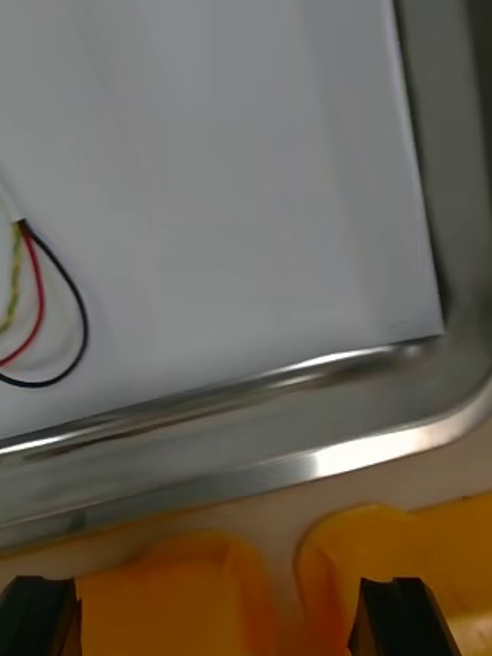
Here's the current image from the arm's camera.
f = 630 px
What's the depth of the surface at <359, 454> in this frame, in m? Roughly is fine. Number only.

0.20

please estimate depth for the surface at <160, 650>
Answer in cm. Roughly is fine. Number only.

18

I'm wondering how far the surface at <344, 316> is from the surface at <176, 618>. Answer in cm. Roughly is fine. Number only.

11

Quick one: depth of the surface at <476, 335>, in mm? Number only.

205

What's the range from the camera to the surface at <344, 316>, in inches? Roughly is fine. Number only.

8

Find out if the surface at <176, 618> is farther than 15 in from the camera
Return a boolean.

false

